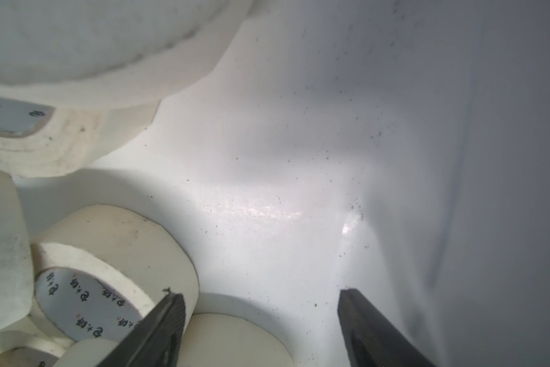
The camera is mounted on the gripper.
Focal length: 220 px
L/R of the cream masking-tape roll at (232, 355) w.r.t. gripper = left
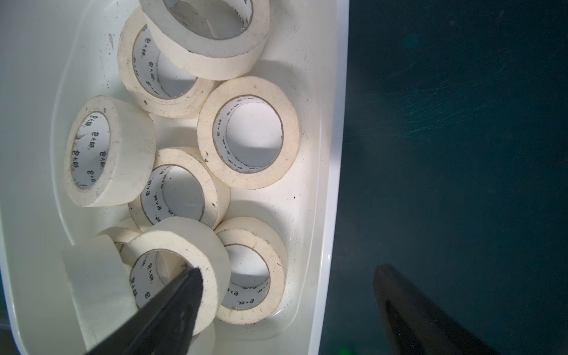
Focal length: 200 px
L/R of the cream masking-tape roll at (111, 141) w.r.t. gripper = left
